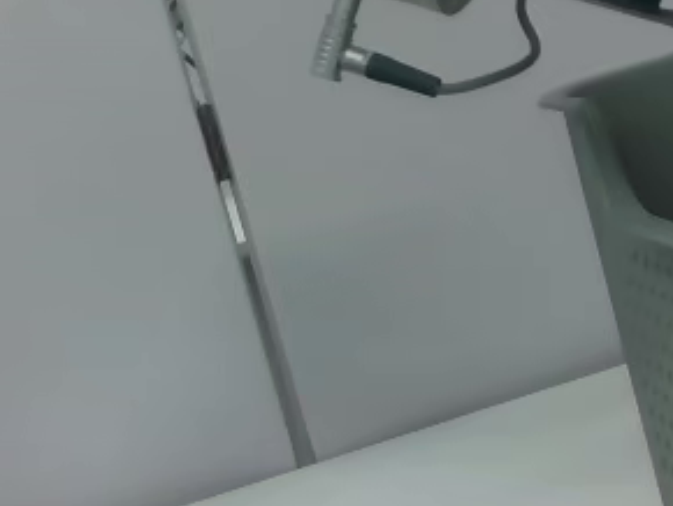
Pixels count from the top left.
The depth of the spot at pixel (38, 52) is 75 cm.
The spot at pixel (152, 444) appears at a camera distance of 80 cm.
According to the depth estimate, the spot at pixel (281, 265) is 79 cm from the camera.
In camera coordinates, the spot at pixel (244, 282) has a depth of 79 cm.
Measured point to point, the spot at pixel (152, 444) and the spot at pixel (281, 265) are 13 cm apart.
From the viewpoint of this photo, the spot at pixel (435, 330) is 81 cm away.
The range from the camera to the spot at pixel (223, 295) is 79 cm.
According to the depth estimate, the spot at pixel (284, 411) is 81 cm from the camera.
